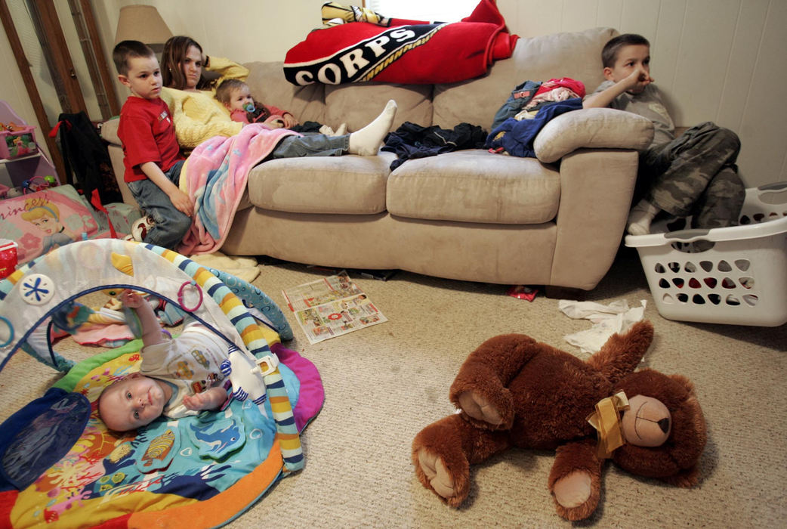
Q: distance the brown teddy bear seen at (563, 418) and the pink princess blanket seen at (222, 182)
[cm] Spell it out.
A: one hundred thirty-nine centimetres
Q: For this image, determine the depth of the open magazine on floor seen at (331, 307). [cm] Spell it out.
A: one hundred sixty-eight centimetres
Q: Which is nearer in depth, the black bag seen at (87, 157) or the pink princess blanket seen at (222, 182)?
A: the pink princess blanket
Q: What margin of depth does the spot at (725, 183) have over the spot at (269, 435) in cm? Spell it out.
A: thirty centimetres
